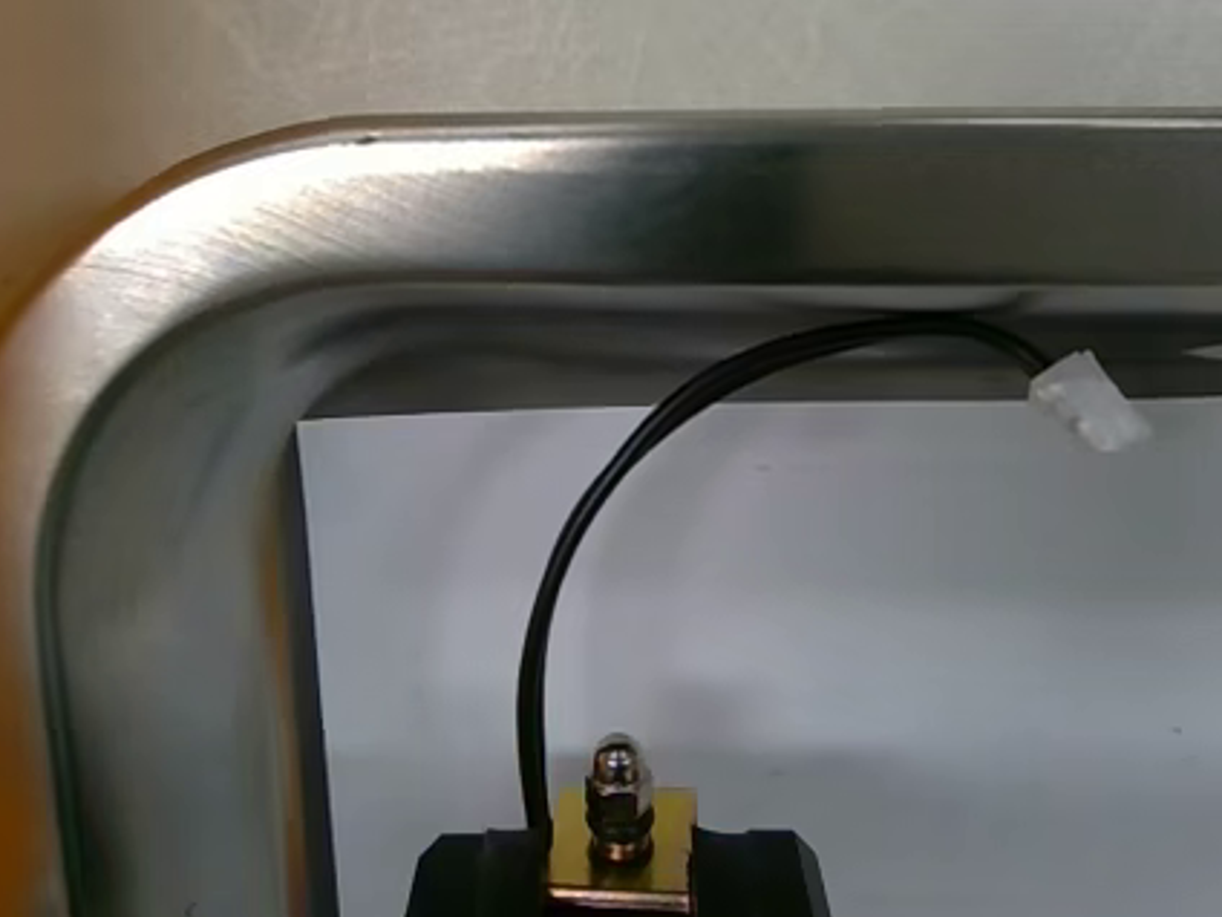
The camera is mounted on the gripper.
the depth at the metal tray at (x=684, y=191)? 81 mm.
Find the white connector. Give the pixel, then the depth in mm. (x=1082, y=402), 112 mm
